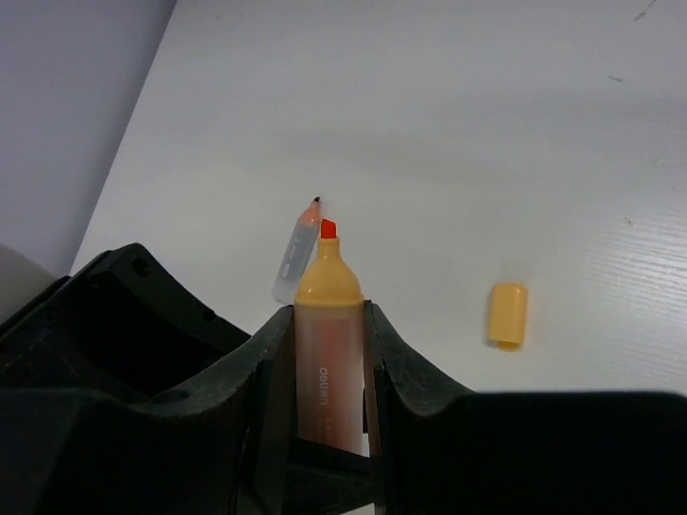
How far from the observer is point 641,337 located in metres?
0.250

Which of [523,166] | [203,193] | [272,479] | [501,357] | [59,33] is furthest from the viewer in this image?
[59,33]

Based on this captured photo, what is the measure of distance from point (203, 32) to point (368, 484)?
2.126 feet

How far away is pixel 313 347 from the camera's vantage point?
0.139m

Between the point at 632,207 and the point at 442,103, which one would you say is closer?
the point at 632,207

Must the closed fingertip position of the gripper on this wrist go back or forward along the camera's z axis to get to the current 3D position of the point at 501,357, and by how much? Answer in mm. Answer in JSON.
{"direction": "forward", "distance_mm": 138}

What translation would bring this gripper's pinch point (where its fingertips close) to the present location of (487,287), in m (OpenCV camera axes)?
(0.107, 0.000, 0.155)

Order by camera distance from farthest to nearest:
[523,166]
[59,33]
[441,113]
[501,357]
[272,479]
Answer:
[59,33] → [441,113] → [523,166] → [501,357] → [272,479]

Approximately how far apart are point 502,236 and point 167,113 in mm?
501

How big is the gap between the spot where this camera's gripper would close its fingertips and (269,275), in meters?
0.276

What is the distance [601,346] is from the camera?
0.850 feet

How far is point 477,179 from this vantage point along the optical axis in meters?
0.330

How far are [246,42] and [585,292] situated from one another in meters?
0.492

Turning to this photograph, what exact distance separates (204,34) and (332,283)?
23.60 inches

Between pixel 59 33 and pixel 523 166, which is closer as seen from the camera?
pixel 523 166

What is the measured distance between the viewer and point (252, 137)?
1.587 feet

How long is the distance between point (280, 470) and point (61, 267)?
680mm

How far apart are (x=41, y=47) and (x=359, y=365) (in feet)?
2.155

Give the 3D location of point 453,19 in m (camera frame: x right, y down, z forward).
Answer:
(0.098, -0.219, 0.381)

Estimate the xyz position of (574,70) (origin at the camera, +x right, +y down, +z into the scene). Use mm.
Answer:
(170, -142, 312)

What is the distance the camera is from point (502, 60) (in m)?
0.345

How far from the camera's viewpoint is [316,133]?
43.4 cm

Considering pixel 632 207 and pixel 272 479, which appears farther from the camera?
pixel 632 207

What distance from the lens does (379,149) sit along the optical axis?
38.6 cm

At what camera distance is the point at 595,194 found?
28.3 centimetres

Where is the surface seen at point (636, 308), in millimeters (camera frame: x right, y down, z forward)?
(176, 29, 255)

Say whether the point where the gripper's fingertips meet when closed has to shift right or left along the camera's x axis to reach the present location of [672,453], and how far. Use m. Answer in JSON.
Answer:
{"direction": "right", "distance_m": 0.029}
